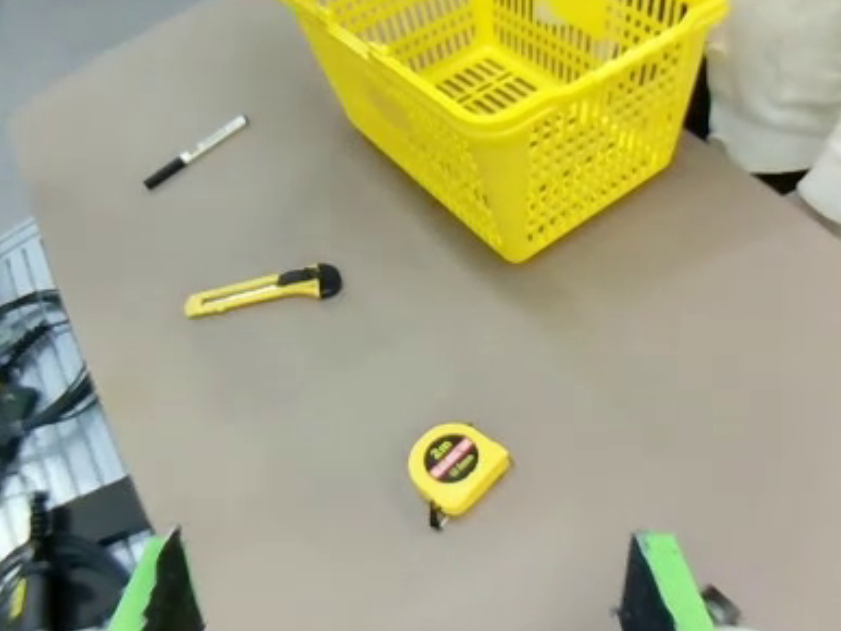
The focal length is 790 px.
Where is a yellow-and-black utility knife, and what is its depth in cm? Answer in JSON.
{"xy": [320, 279], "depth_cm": 67.8}
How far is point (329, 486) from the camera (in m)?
0.57
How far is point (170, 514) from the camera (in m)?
0.57
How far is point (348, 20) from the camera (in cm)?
75.2
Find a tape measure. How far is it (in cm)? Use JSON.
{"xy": [455, 460], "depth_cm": 53.4}
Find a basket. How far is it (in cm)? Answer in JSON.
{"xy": [513, 51], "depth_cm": 81.9}
